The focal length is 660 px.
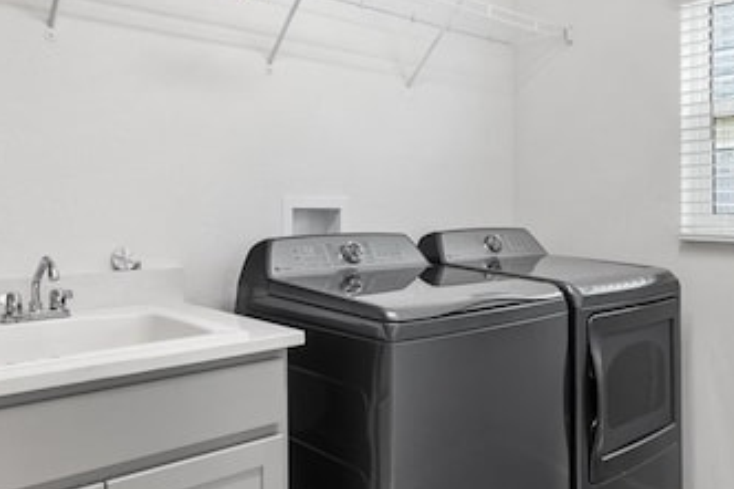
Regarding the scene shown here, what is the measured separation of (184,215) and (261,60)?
578 millimetres

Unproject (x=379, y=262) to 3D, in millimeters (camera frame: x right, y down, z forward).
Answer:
(38, 57, 2197)

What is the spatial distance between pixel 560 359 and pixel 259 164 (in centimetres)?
109

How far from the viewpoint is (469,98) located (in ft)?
9.23

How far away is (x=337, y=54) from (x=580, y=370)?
133cm

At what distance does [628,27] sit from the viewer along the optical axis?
2596 millimetres

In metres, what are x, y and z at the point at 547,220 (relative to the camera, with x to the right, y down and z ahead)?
(0.78, -0.11, 2.91)

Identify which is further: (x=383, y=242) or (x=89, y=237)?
(x=383, y=242)

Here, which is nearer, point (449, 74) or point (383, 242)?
point (383, 242)

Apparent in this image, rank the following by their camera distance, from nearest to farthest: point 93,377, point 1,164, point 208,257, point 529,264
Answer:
point 93,377 < point 1,164 < point 208,257 < point 529,264

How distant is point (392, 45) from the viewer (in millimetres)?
2514

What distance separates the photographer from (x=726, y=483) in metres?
2.40

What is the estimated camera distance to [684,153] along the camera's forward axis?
247cm

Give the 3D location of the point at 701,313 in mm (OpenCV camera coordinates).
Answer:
(1208, 245, 2432)

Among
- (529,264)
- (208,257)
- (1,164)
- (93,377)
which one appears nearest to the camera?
(93,377)

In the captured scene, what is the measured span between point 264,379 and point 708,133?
1.91 m

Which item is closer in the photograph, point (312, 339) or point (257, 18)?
point (312, 339)

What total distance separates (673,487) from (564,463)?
68 cm

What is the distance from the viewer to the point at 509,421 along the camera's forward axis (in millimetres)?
1717

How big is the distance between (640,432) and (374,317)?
1.14 meters

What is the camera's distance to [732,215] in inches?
94.1

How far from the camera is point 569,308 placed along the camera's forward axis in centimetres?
192

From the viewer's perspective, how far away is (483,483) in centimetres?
165
